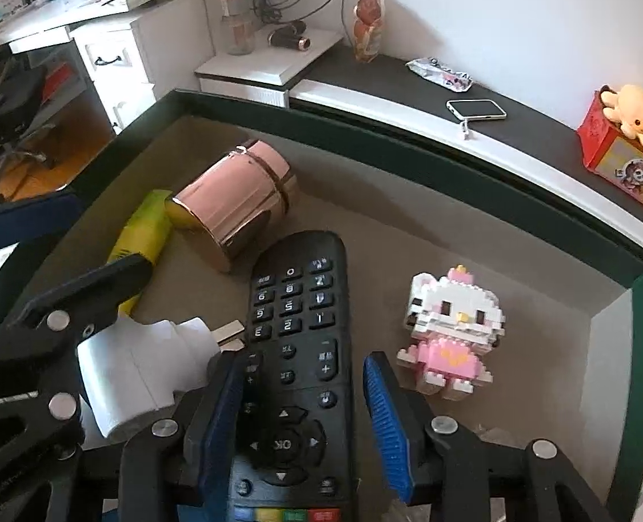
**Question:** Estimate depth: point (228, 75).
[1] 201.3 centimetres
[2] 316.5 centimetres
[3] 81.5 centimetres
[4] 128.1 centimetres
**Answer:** [3]

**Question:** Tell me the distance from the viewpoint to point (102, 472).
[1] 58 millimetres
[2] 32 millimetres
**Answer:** [1]

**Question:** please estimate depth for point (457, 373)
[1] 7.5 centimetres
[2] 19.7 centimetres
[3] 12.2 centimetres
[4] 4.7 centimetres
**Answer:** [3]

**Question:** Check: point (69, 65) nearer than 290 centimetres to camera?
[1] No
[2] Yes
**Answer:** [2]

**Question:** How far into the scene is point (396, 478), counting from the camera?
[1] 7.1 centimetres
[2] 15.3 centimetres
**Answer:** [1]

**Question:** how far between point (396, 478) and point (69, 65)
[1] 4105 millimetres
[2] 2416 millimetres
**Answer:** [2]

